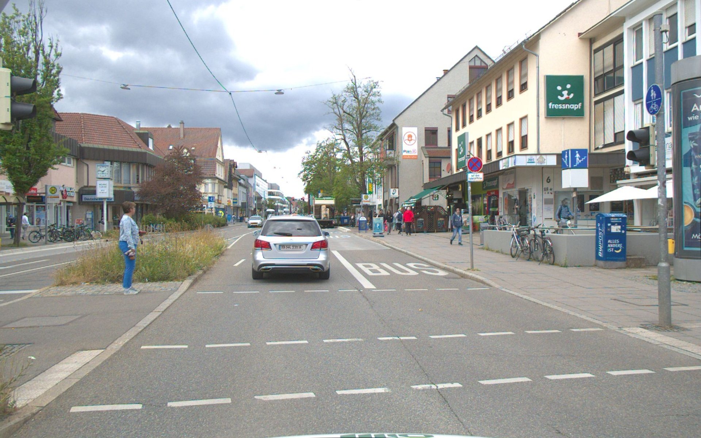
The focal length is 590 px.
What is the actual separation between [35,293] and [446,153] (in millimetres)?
49631

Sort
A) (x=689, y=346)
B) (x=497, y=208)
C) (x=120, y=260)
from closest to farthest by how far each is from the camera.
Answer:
(x=689, y=346) < (x=120, y=260) < (x=497, y=208)

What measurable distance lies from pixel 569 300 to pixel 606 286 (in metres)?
2.46

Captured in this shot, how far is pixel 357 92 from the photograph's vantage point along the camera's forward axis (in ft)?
195

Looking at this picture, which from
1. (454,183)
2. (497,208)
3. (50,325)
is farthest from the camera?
(454,183)

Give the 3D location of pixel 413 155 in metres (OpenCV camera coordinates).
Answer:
(5.71, -5.72, 59.06)

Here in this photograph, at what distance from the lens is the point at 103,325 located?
7755mm

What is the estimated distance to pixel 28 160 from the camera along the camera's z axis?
33669 millimetres

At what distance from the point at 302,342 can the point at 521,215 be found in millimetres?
29064

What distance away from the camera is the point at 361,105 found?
5800cm

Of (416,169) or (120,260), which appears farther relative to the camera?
(416,169)

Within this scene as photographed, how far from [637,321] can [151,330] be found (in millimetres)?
6804

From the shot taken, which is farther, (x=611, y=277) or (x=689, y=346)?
(x=611, y=277)

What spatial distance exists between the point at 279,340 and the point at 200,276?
705 cm

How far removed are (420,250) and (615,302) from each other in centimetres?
1313

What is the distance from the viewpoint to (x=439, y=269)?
1673 centimetres

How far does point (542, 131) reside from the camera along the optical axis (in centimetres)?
2978

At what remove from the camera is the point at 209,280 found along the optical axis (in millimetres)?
13428

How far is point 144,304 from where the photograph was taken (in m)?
9.56

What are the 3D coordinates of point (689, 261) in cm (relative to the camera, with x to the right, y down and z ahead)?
(746, 99, 1318)

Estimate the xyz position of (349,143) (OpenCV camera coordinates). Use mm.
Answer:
(-638, -6945, 59883)

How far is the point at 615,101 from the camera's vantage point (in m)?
27.9

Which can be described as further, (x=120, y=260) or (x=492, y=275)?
(x=492, y=275)
